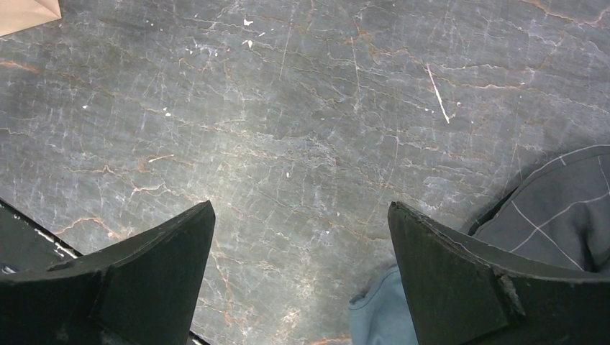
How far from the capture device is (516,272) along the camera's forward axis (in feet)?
0.220

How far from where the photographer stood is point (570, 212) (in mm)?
298

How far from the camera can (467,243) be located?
0.305 ft

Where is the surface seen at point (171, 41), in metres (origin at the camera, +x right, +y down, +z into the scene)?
(-0.159, -0.159, 0.371)

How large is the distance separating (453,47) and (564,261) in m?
0.249

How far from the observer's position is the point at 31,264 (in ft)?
1.291

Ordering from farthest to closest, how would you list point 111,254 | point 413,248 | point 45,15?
point 45,15, point 413,248, point 111,254

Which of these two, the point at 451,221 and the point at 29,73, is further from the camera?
the point at 29,73

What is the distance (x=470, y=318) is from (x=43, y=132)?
1.623 ft

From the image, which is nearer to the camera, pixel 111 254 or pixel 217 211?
pixel 111 254

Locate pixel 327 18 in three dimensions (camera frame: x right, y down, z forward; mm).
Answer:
(27, -176, 351)

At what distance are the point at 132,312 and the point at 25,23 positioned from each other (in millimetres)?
480

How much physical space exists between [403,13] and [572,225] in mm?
278

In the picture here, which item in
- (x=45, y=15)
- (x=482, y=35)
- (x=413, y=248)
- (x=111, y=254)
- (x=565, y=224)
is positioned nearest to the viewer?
(x=111, y=254)

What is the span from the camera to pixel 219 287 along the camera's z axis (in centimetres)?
37.0

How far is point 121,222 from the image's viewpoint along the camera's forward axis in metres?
0.382

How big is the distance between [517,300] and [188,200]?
0.361 m

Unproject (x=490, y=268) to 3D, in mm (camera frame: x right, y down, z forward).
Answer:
(44, 22, 72)

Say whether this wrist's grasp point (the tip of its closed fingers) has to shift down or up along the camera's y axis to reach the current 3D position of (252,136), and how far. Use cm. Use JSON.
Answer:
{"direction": "up", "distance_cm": 6.0}

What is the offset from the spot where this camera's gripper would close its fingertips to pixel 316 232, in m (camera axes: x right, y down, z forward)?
(0.017, 0.051, 0.207)

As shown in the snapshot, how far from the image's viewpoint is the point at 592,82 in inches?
12.78

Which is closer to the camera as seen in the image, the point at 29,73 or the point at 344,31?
the point at 344,31

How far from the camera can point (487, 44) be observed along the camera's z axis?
334 mm

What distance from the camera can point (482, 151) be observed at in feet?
1.105

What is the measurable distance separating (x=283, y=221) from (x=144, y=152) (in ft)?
0.622

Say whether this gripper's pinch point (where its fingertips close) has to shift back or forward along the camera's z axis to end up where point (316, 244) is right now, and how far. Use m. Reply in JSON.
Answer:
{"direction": "forward", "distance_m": 0.208}

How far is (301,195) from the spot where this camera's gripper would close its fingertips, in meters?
0.209
